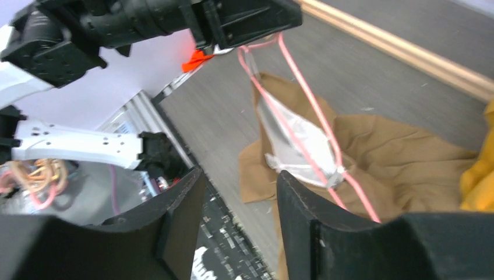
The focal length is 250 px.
Sliding the tan fabric at x=407, y=166 straight sideways out of the frame, which way is the shorter trip, left or right? right
Where would the cloth at x=477, y=195 land, bottom or top, once the image is given a quarter-turn counterclockwise? top
If this photo were cut into a left photo and a right photo, which one, right or left, would the tan fabric at x=407, y=166 mostly fit into? right
